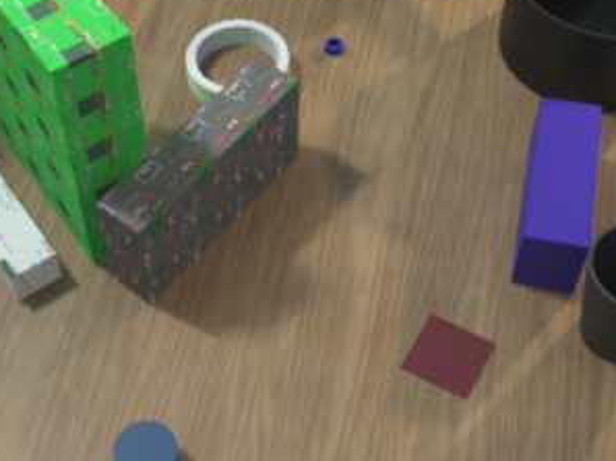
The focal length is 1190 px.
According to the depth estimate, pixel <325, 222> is 98.9 cm from the camera.
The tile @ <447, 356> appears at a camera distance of 91.8 cm.
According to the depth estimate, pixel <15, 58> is 83.8 cm from the camera.
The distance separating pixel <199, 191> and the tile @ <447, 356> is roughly 22.5 cm.
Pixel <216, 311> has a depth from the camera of 93.8 cm.
